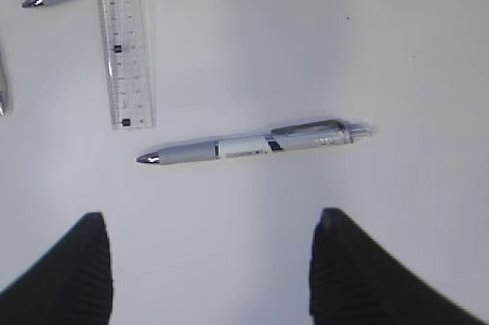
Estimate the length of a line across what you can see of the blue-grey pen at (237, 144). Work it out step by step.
True size ≈ 14.6 cm
Edge pixels: (142, 156), (369, 128)
Size in the image = √((369 - 142)² + (156 - 128)²) = 229 px
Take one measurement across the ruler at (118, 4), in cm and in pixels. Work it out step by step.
True size ≈ 2.8 cm
Edge pixels: (100, 7), (140, 2)
Size in the image = √((140 - 100)² + (7 - 2)²) = 40 px
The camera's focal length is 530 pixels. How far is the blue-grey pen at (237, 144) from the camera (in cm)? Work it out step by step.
Distance = focal length · true size / size in the image = 530 · 14.6 / 229 = 33.8 cm
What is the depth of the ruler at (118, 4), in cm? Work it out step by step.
Distance = focal length · true size / size in the image = 530 · 2.8 / 40 = 37.1 cm
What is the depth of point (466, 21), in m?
0.32
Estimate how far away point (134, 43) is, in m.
0.35
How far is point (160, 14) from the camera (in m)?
0.35
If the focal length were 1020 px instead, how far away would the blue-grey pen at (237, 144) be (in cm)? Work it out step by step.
Distance = focal length · true size / size in the image = 1020 · 14.6 / 229 = 65.0 cm
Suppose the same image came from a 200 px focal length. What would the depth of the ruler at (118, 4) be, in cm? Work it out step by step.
Distance = focal length · true size / size in the image = 200 · 2.8 / 40 = 14.0 cm
